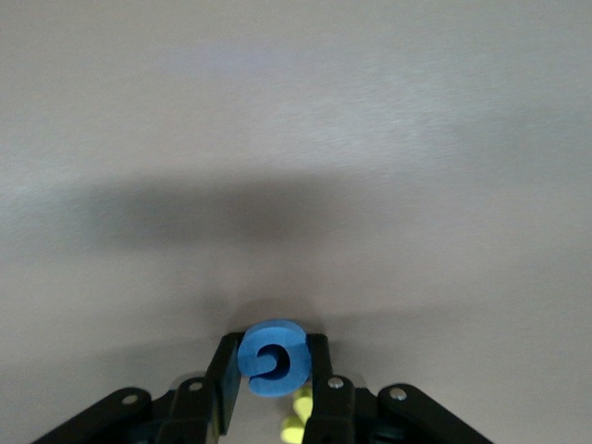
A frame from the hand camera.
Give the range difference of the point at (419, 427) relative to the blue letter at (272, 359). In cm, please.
-5.4 centimeters.
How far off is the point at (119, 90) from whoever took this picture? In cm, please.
14.2 centimeters.
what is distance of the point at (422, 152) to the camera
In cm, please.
14.5 centimeters.
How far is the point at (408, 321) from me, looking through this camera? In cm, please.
15.4 centimeters.
